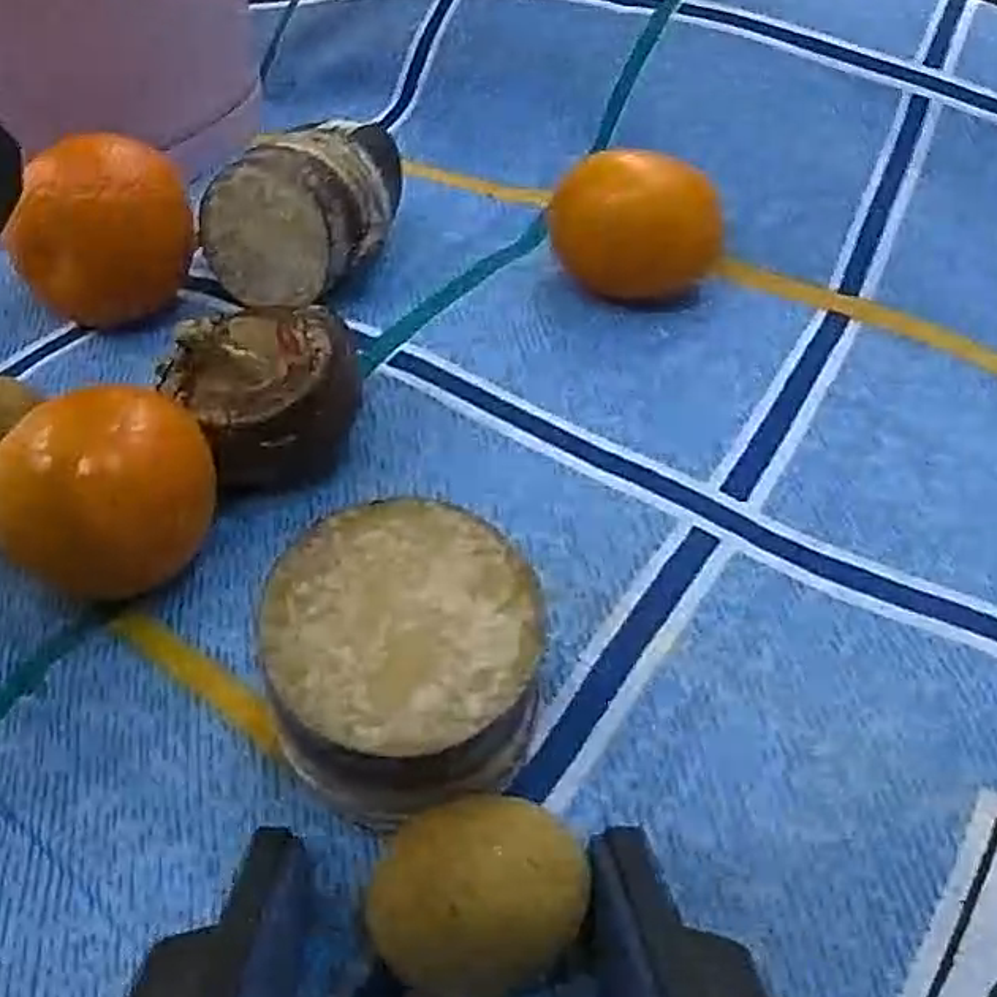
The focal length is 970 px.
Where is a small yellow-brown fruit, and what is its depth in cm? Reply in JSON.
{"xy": [475, 896], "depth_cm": 10.7}
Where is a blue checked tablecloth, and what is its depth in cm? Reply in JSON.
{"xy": [823, 497], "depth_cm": 17.2}
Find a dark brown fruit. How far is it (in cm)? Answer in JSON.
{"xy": [276, 393], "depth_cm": 16.8}
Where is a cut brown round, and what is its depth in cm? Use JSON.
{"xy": [402, 648], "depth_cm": 11.6}
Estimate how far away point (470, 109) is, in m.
0.270
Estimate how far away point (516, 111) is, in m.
0.262
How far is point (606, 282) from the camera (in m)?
0.209
